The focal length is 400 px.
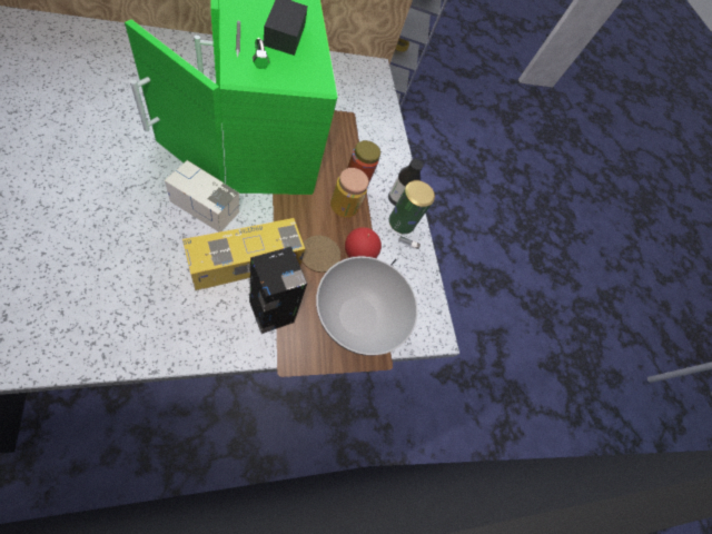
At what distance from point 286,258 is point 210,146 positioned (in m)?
0.30

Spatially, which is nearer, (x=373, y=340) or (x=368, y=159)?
(x=373, y=340)

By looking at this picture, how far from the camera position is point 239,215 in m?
0.86

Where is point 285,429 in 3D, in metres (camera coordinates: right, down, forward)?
(-0.261, 0.603, 1.488)

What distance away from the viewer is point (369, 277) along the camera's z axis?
0.83 m

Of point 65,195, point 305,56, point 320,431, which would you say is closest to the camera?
point 305,56

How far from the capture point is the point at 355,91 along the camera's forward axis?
43.96 inches

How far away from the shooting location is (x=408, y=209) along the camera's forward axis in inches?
33.64

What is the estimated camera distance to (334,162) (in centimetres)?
98.3

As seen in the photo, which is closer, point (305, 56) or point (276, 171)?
point (305, 56)

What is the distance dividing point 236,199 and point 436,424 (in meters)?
1.27

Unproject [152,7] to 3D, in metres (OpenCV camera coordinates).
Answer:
(-0.503, -0.644, 0.997)

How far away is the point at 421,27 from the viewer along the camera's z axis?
2053 mm

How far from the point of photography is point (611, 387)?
6.281 ft

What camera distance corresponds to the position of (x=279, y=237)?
2.519 feet

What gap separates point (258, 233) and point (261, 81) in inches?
10.32

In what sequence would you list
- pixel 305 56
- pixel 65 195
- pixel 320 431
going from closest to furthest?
pixel 305 56
pixel 65 195
pixel 320 431

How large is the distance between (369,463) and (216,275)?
110.1 cm

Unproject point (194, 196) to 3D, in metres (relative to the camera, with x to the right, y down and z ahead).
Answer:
(-0.309, -0.135, 0.768)

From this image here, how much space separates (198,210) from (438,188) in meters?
1.65

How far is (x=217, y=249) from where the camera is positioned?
0.73 metres

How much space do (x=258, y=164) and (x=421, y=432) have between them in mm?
1263
